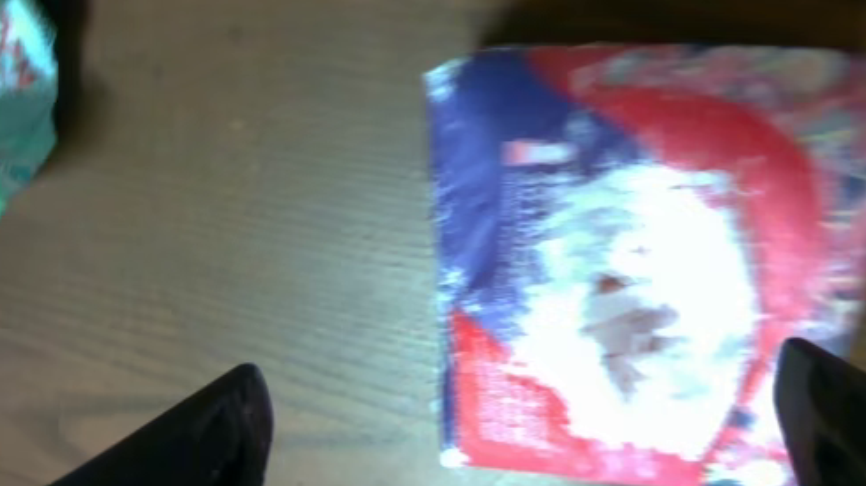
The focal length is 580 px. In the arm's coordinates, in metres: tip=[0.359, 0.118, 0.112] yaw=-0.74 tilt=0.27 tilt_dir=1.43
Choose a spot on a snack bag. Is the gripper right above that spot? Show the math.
Snack bag: pixel (665, 177)
Where the gripper would land: (540, 280)
Error right in the picture ≈ 0.030 m
Error up in the picture ≈ 0.029 m
Picture right, in the arm's axes = (cos(yaw), sin(yaw)) = (cos(-0.74), sin(-0.74)) = (0.738, -0.674)
Picture up, in the arm's axes = (-sin(yaw), cos(yaw)) = (0.674, 0.738)
Move = error right · picture right + error up · picture up = 0.030 · (0.738, -0.674) + 0.029 · (0.674, 0.738) = (0.042, 0.001) m
New position = tip + move = (0.359, 0.118) + (0.042, 0.001) = (0.401, 0.119) m
Length of the move = √(0.042² + 0.001²) = 0.042 m
Lined up (within 0.02 m)? 0.042 ≥ 0.02, so no
